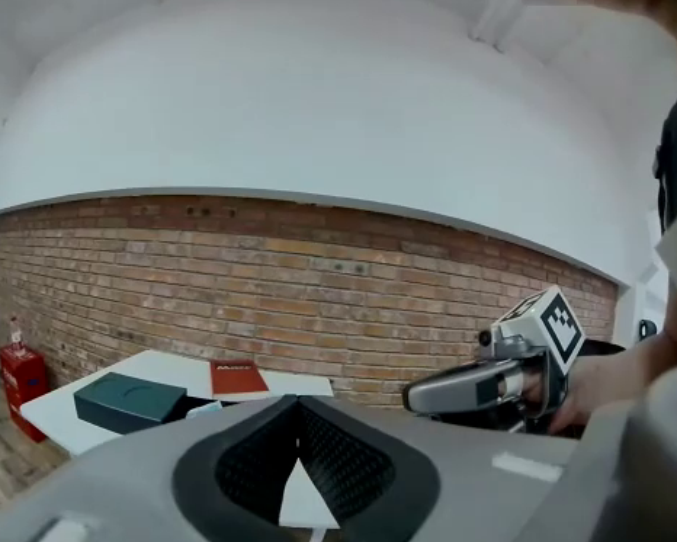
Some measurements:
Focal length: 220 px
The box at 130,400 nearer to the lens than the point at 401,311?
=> Yes.
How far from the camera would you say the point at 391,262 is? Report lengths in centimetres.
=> 91.5 centimetres.
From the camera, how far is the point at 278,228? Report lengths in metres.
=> 0.843 metres.
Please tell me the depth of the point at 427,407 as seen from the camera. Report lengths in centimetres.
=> 15.9 centimetres.
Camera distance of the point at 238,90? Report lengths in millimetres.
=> 709 millimetres.
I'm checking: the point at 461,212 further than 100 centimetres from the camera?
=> No.
